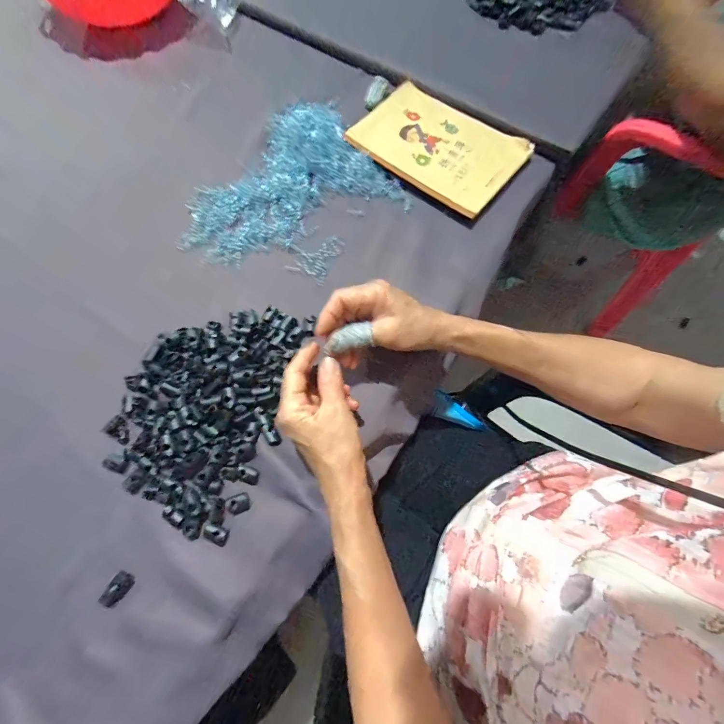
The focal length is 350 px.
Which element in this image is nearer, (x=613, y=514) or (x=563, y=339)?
(x=613, y=514)

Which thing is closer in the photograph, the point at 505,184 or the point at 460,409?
the point at 505,184

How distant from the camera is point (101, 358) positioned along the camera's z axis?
23.55 inches

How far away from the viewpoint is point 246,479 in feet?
1.119

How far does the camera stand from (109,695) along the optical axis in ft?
0.935

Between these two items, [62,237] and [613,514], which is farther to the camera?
[62,237]

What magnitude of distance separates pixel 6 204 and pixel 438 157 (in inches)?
25.06

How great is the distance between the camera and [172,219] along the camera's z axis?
0.627m

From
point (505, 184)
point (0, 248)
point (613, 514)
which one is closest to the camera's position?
point (613, 514)

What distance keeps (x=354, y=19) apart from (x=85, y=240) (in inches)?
42.53

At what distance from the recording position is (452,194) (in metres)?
0.447

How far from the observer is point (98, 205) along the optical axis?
573 mm

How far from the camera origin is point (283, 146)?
1.514 feet

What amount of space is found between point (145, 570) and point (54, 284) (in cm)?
50.0

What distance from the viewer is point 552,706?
19.4 cm

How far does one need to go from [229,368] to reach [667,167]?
0.704 meters

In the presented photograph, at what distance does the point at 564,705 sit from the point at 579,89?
0.968 meters

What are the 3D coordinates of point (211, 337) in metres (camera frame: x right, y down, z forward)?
(-0.162, -0.026, 0.379)

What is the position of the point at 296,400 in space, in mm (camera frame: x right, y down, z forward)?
(-55, 32, 295)

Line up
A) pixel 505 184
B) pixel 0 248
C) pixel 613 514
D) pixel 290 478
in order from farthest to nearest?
1. pixel 0 248
2. pixel 505 184
3. pixel 290 478
4. pixel 613 514

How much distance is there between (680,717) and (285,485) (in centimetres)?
28.2

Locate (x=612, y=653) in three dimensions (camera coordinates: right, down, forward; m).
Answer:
(0.135, 0.157, 0.190)

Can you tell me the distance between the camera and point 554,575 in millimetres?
267
